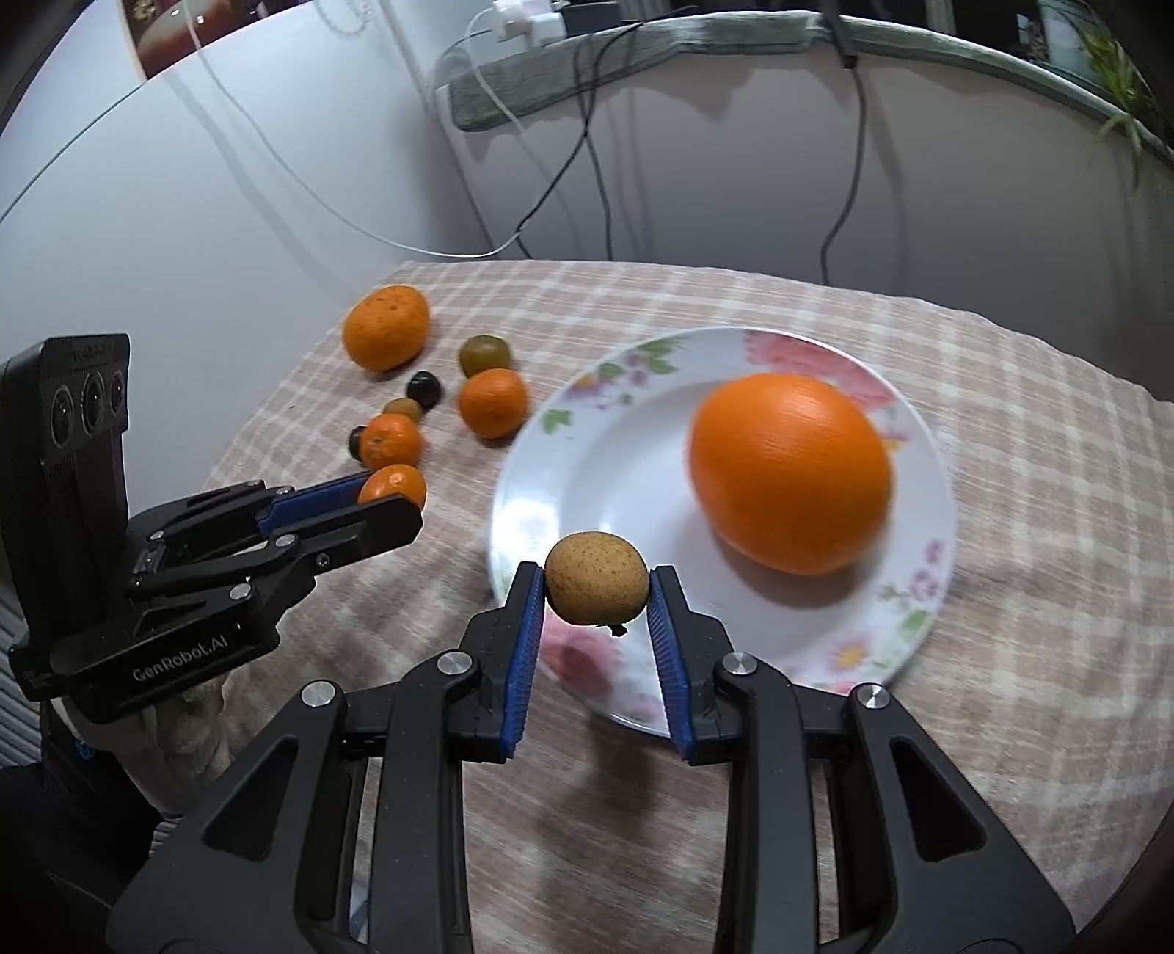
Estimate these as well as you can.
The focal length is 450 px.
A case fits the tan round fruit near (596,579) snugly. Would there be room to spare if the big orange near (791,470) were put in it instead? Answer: no
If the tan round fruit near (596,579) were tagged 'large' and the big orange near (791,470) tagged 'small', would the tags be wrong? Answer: yes
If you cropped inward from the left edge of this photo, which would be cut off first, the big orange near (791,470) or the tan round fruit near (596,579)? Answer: the tan round fruit
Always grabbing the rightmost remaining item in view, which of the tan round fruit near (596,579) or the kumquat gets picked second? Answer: the kumquat
